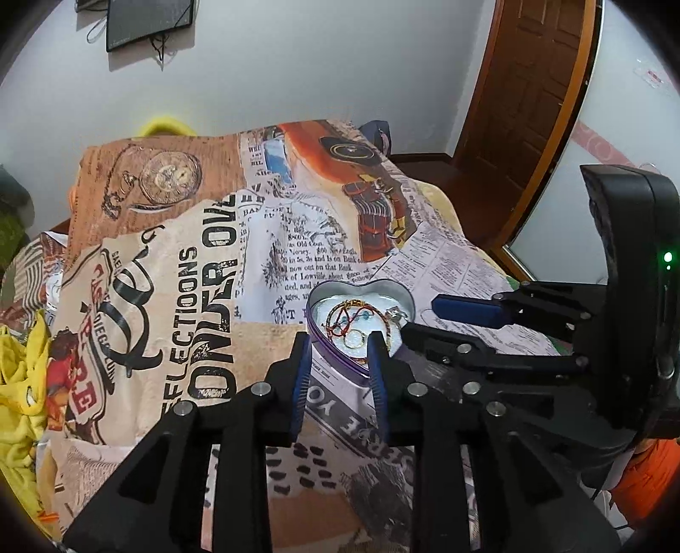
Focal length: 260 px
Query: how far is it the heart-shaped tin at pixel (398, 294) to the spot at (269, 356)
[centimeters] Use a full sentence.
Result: A straight line from the heart-shaped tin at pixel (398, 294) to the spot at (269, 356) would be 13.4 centimetres long.
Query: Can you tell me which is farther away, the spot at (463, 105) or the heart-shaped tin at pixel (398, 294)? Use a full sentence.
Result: Of the spot at (463, 105) and the heart-shaped tin at pixel (398, 294), the camera is farther from the spot at (463, 105).
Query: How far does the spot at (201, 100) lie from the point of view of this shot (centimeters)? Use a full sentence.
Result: The spot at (201, 100) has a depth from the camera of 87.7 centimetres.
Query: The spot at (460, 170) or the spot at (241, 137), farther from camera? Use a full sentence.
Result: Between the spot at (460, 170) and the spot at (241, 137), the one lying at greater depth is the spot at (460, 170).
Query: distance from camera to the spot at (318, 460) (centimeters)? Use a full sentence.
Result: In camera coordinates, the spot at (318, 460) has a depth of 15.4 centimetres.
